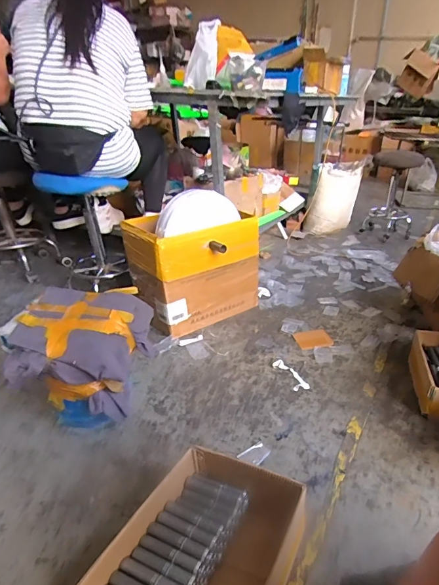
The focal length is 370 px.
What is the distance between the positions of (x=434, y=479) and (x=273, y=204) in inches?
72.42

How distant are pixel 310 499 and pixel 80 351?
25.28 inches

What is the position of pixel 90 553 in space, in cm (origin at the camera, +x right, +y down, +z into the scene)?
(-27.3, 55.2, 71.2)

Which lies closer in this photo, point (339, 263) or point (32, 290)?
point (32, 290)

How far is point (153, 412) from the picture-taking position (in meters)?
1.087

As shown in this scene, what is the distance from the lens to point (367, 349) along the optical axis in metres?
1.336

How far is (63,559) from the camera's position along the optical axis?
2.327ft

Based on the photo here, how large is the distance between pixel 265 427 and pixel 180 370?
401 millimetres

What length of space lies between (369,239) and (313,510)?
2.152m

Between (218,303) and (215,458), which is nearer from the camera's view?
(215,458)

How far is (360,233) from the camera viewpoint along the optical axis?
2639 mm

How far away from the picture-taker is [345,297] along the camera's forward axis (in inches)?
68.74

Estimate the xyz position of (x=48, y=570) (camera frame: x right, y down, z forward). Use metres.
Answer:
(-0.349, 0.567, 0.692)

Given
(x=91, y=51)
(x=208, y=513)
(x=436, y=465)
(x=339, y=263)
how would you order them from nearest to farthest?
(x=208, y=513)
(x=436, y=465)
(x=91, y=51)
(x=339, y=263)

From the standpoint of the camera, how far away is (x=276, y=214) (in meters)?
2.389

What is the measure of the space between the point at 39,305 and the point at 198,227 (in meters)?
0.630

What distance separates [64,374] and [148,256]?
0.580 m

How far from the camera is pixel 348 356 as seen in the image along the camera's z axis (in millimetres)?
1303

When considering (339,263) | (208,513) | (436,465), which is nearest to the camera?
(208,513)

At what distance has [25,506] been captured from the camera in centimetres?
83.4

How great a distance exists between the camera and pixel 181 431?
1.020 meters

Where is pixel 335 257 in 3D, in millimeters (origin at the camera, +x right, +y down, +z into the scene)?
(692, -181, 2161)

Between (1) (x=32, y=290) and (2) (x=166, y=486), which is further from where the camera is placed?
(1) (x=32, y=290)
